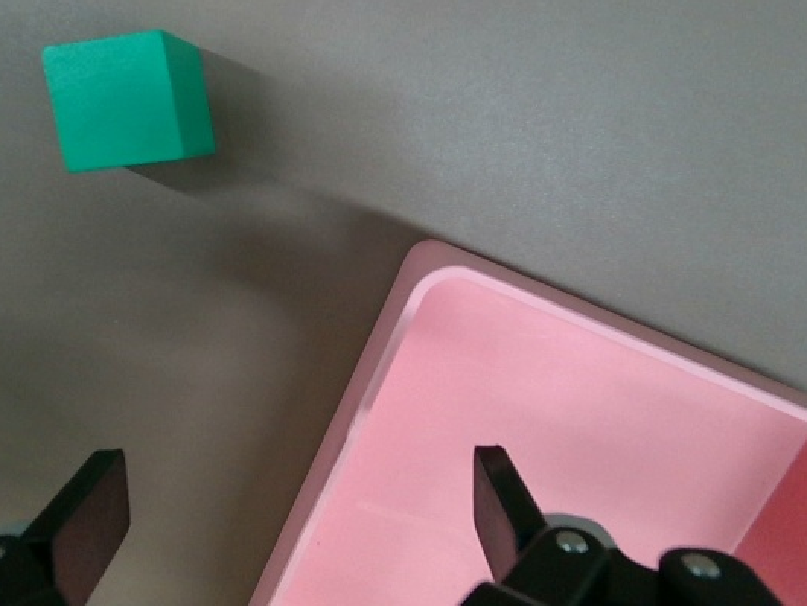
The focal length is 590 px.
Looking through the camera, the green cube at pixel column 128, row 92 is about 221 millimetres away.
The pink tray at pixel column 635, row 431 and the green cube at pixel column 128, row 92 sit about 278 millimetres from each other.
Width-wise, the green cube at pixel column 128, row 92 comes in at 61 millimetres.
